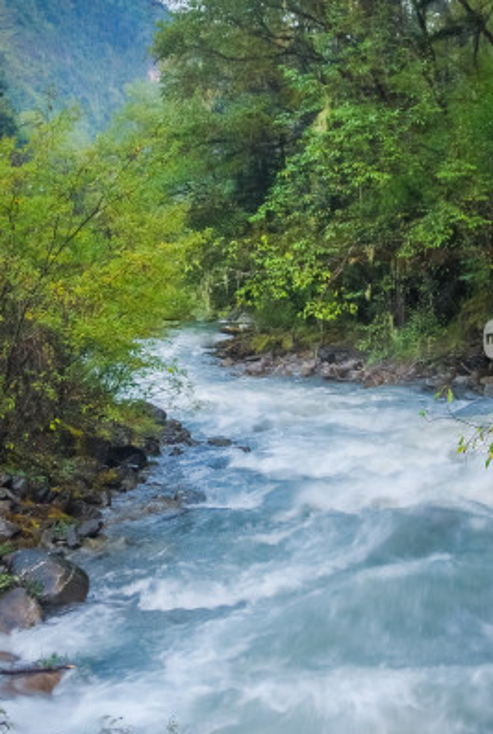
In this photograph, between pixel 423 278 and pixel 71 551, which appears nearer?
pixel 71 551

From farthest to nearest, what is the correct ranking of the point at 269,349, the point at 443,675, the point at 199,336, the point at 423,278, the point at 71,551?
the point at 199,336, the point at 269,349, the point at 423,278, the point at 71,551, the point at 443,675

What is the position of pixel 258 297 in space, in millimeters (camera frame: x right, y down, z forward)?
(281, -1591, 17520)

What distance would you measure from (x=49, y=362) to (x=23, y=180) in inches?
79.6

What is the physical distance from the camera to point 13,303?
27.8 feet

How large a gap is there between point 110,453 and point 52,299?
9.77ft

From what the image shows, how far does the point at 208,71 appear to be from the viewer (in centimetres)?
2194

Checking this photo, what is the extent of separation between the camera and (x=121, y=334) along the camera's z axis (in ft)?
28.9

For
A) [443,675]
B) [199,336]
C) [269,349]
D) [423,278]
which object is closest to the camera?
[443,675]

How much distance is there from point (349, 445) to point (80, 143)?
5.98 meters

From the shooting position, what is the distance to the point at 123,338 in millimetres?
8891

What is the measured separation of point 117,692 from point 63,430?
4722mm

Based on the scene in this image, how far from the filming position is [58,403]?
9426mm

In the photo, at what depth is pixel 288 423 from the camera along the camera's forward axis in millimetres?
13792

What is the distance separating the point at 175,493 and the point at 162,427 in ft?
10.3

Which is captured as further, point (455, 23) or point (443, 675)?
point (455, 23)

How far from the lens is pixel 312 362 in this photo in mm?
19018

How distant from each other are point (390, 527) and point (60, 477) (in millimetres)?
3939

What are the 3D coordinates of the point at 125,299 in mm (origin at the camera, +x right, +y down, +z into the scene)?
(-1395, -790, 8984)

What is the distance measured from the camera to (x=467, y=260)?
15468mm

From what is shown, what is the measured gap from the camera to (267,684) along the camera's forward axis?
5.78 meters

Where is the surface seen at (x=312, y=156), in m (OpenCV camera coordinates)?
(1.43, -4.58, 16.64)

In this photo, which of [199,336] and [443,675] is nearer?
[443,675]
